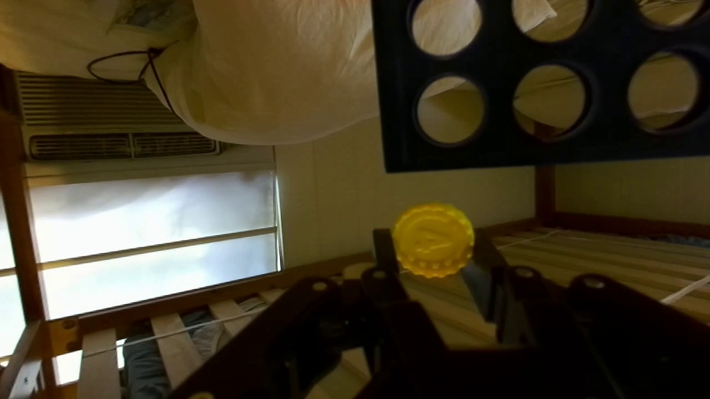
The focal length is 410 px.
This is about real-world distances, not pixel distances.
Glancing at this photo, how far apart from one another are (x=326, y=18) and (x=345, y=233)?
3.456 feet

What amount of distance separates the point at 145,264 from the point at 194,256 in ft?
0.42

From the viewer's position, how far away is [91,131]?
1014 mm

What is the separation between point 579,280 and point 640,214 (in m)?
1.86

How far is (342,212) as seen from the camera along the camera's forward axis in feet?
4.59

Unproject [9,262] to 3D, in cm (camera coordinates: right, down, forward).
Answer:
(-81.2, 14.2, 95.3)

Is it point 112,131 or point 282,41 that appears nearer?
point 282,41

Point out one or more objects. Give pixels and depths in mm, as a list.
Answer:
- yellow chip (432, 240): 156 mm

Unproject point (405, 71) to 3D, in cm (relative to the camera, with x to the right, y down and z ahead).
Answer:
(1.7, -4.7, 14.7)

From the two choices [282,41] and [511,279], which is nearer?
[511,279]

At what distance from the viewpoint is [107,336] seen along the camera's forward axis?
38.44 inches

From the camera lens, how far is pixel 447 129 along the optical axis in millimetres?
1555

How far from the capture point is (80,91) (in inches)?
39.03

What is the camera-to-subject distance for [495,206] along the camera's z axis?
1.77 m

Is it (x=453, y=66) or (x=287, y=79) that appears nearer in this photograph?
(x=453, y=66)

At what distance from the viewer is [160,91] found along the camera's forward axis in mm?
731

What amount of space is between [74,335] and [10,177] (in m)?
0.40

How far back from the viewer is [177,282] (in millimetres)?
1161
